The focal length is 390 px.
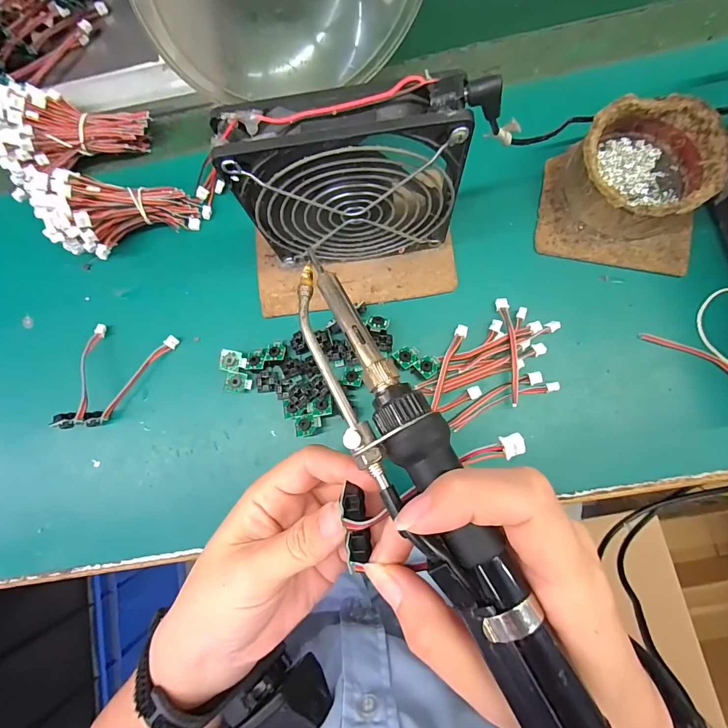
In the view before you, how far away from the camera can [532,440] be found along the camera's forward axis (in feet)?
0.85

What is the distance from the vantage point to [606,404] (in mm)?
260

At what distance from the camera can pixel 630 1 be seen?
308mm

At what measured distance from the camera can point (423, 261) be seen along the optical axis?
0.28m

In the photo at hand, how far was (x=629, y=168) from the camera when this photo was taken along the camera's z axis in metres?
0.27

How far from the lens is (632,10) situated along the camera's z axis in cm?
30.6

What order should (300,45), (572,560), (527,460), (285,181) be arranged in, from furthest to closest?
(300,45)
(527,460)
(285,181)
(572,560)

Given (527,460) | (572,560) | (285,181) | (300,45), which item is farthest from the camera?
(300,45)

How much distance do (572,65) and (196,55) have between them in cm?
27.4

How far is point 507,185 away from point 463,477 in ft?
0.84

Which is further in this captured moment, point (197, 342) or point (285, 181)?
point (197, 342)

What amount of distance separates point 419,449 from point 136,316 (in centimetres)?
27.2

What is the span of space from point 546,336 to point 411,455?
0.18 meters

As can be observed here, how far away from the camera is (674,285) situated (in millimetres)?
266

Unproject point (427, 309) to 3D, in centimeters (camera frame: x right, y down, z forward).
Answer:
(4.6, -3.9, 28.0)

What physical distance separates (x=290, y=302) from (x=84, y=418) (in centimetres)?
16.6

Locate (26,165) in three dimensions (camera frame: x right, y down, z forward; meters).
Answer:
(-0.259, -0.152, 0.297)

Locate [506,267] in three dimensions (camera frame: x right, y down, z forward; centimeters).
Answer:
(10.2, -6.9, 27.8)

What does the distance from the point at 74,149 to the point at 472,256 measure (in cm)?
31.7

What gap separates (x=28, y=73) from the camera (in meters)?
0.33

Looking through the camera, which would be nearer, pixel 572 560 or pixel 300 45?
pixel 572 560

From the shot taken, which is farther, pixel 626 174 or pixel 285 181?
pixel 626 174

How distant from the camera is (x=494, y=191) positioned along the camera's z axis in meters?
0.29
